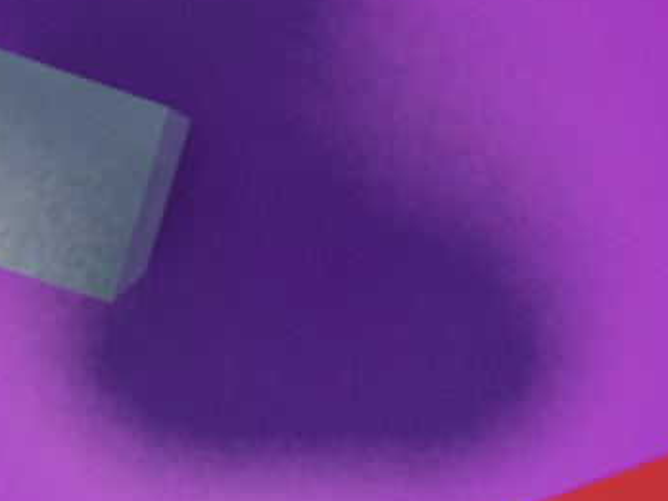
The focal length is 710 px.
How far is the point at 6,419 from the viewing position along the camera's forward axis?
0.16 m

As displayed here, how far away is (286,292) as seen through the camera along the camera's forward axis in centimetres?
15.9

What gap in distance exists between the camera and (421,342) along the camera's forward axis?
163mm

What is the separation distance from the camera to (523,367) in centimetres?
16.6

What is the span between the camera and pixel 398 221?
0.523ft

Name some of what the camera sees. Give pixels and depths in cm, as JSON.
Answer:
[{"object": "cube", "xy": [48, 173], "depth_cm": 11.8}]

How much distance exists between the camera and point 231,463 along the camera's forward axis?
162mm

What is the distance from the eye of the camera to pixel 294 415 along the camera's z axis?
16.2 cm
